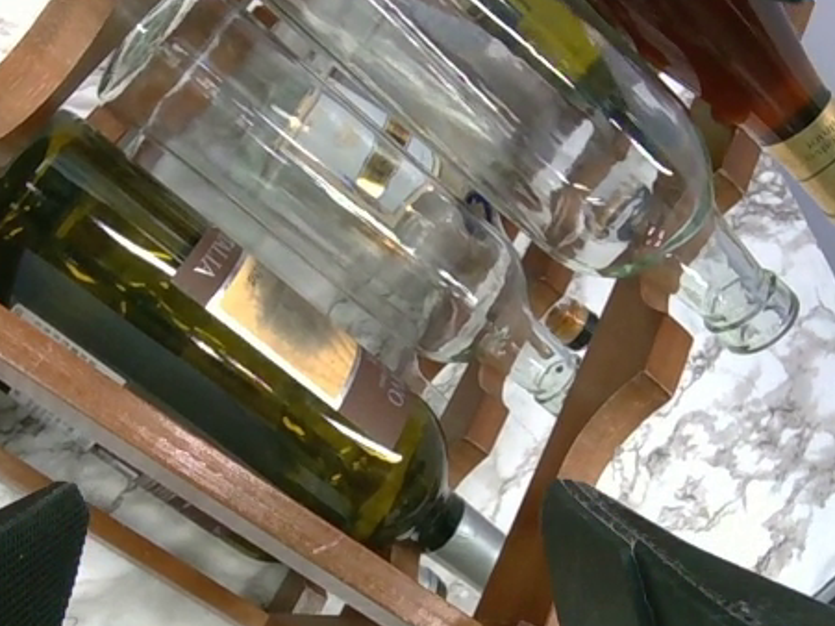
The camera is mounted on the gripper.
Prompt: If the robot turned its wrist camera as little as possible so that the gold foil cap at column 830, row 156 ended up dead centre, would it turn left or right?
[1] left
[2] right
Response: 2

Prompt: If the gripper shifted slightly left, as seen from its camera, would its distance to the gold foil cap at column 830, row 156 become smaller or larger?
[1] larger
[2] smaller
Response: 1

